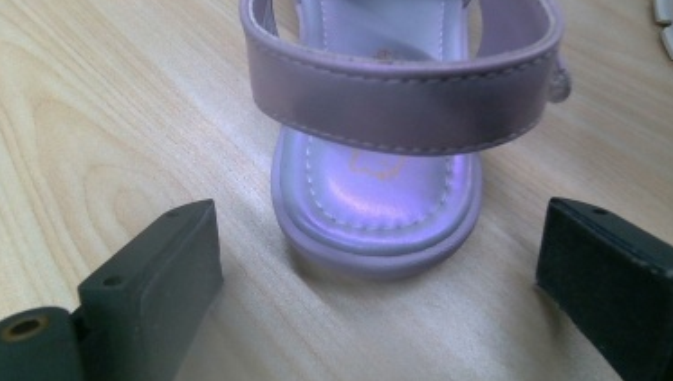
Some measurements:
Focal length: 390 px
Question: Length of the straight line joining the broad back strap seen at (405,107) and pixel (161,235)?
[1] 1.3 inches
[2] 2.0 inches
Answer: 2

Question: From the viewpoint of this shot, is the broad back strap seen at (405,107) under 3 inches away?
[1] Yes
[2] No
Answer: 1

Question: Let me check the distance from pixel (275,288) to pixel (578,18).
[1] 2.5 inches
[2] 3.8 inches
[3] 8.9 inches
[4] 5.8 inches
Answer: 4

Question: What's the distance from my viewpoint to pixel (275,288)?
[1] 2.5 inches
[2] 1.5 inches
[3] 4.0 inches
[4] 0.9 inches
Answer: 3

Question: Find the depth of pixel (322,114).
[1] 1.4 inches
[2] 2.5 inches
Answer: 2

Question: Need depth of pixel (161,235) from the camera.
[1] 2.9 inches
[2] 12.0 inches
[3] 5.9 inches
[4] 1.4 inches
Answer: 1

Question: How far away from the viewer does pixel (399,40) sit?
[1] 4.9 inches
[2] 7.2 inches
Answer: 1

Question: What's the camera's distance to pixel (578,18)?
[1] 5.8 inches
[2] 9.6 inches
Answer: 1

